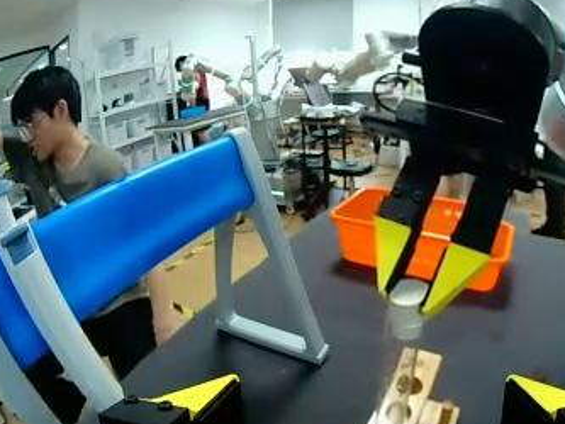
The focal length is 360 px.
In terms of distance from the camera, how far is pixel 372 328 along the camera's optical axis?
45.0 cm

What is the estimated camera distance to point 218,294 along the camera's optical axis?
0.462 meters

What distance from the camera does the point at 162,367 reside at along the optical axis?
43.1 centimetres

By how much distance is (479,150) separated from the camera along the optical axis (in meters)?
0.171

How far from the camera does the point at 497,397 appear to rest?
0.301 meters

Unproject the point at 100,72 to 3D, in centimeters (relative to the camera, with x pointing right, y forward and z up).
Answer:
(-238.9, 392.3, 177.4)

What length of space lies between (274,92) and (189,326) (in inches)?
119.03

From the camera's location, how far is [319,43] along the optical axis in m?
5.620

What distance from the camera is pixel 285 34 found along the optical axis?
594.4 cm

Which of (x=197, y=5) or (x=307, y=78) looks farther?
(x=197, y=5)

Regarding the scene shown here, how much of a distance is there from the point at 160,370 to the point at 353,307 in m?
0.287

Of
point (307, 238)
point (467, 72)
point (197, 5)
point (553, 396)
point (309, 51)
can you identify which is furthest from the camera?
point (309, 51)

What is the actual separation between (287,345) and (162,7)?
5408 mm

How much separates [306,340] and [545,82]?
0.361 metres

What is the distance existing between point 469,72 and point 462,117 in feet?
0.102

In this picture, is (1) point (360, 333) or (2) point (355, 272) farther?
(2) point (355, 272)

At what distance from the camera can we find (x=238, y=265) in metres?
2.170

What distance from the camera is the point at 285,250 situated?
1.229 feet

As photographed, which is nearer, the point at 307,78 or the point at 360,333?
the point at 360,333

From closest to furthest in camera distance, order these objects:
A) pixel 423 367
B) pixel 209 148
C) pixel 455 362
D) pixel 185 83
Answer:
1. pixel 423 367
2. pixel 209 148
3. pixel 455 362
4. pixel 185 83

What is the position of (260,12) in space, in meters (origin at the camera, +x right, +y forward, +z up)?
(-0.603, 5.985, 3.685)

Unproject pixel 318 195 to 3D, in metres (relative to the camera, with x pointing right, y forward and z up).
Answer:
(0.282, 2.862, 0.128)

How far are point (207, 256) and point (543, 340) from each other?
2.157 m
